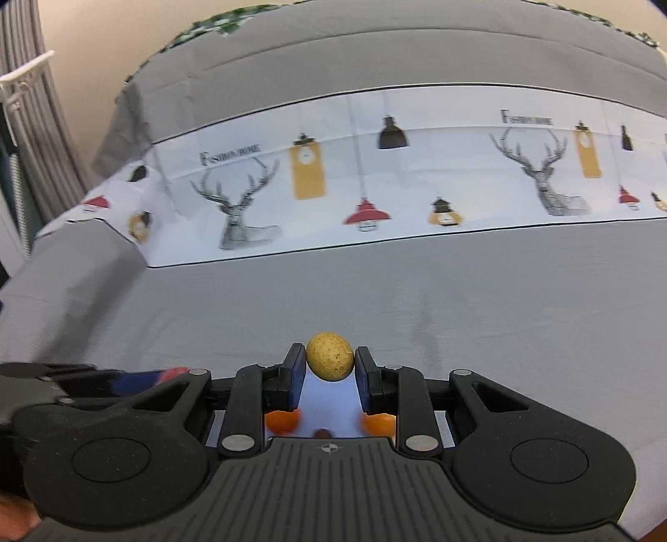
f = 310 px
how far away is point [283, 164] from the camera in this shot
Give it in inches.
22.5
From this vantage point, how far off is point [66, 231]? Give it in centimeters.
40.8
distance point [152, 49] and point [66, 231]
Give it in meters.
0.574
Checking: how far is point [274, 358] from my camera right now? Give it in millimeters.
356
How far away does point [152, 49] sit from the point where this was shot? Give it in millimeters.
576
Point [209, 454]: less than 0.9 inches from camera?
no
